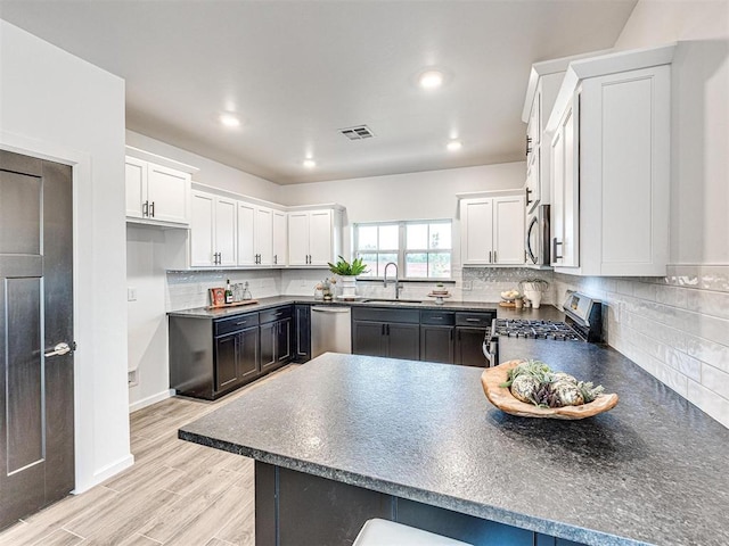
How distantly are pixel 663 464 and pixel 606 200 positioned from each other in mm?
979

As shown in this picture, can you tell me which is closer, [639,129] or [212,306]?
[639,129]

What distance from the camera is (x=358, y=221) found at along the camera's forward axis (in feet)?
17.7

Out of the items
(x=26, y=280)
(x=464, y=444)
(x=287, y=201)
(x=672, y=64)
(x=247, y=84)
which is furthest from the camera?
(x=287, y=201)

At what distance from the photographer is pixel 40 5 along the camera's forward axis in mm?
1808

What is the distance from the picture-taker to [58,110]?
213 centimetres

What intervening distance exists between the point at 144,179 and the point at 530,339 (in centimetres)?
344

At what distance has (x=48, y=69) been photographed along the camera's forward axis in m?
2.09

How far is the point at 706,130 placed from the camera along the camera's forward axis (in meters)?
1.18

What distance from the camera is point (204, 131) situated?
351 centimetres

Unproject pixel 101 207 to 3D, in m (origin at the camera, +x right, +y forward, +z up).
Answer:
(-1.74, 2.36, 0.43)

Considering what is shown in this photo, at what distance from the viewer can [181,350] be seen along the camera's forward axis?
383cm

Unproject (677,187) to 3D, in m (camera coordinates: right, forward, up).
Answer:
(1.18, 1.33, 0.32)

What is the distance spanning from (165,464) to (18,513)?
2.55 ft

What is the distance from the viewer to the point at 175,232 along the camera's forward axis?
3.80 m

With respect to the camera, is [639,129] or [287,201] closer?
[639,129]

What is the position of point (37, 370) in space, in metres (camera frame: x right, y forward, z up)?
(-1.90, 2.06, -0.57)

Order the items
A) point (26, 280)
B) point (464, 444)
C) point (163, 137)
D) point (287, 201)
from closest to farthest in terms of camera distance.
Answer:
1. point (464, 444)
2. point (26, 280)
3. point (163, 137)
4. point (287, 201)

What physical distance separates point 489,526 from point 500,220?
3881 mm

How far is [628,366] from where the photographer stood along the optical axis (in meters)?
1.68

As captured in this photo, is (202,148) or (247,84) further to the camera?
(202,148)

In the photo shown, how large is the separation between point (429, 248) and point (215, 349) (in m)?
3.09

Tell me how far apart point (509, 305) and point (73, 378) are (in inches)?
160
